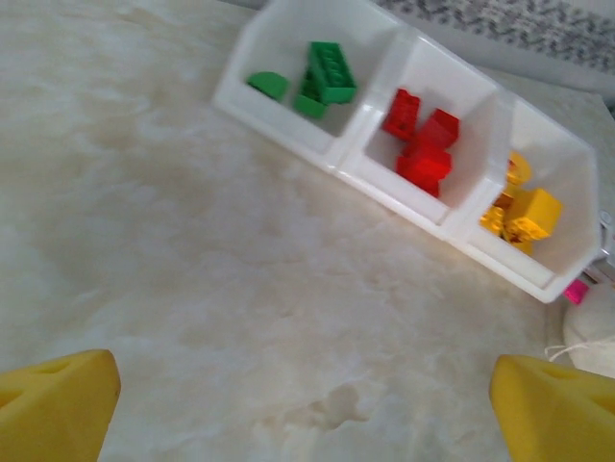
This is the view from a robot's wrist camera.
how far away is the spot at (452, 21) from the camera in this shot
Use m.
~0.497 m.
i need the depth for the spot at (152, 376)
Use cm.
~24.4 cm.
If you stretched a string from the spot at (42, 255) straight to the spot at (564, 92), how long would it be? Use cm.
~74.9 cm.
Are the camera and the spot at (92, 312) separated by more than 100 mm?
Yes.
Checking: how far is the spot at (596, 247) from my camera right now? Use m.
~0.336 m.
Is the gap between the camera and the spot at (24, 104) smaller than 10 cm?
No.
